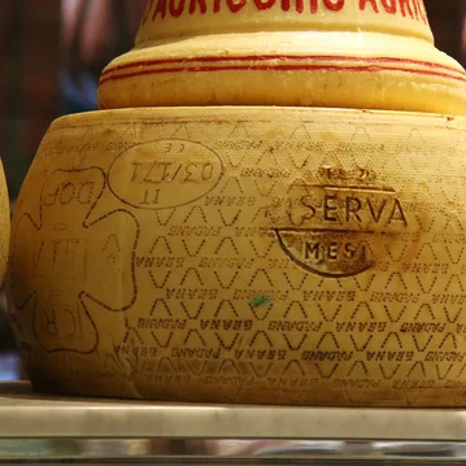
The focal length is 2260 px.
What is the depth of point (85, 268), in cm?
174.8
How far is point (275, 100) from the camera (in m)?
1.78
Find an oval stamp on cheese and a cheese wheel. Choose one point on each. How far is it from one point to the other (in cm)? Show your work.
Oval stamp on cheese: at (338, 225), depth ≈ 170.8 cm
Cheese wheel: at (284, 258), depth ≈ 170.0 cm
Gap in the image plane ≈ 4.7 cm
Depth gap = 170.8 − 170.0 = 0.8 cm
Total distance = √(gap in the image plane² + depth gap²) = √(4.7² + 0.8²) = 4.8 cm
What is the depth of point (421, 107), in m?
1.82
